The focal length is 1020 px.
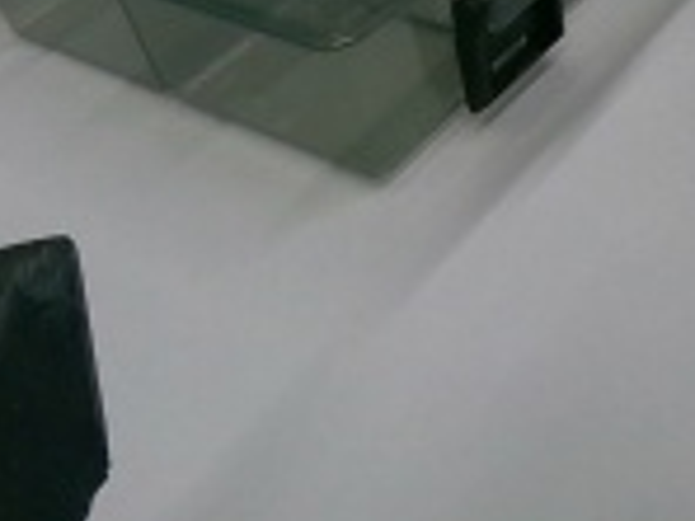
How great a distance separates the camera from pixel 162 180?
215 millimetres

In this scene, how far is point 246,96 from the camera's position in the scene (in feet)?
0.688

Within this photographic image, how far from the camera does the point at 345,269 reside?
0.603ft

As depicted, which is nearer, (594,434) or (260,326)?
(594,434)

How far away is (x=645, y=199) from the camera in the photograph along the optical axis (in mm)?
177

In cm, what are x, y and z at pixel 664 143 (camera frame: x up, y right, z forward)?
(2.2, 6.0, 18.6)

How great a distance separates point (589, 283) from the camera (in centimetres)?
16.7

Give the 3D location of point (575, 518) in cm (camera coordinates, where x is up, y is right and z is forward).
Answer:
(-3.6, 3.2, 13.7)

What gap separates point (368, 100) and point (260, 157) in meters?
0.036

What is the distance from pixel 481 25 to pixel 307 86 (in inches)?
1.32

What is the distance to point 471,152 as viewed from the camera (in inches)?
7.79

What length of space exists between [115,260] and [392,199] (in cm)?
5.4

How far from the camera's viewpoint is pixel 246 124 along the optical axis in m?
0.218

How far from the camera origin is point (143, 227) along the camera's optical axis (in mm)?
206

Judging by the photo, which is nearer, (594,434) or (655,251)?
(594,434)

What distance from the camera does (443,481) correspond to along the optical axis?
14.7 centimetres

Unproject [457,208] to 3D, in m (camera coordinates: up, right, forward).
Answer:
(0.009, 0.021, 0.188)

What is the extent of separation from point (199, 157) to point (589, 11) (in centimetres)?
8.9

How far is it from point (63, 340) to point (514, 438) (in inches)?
3.05
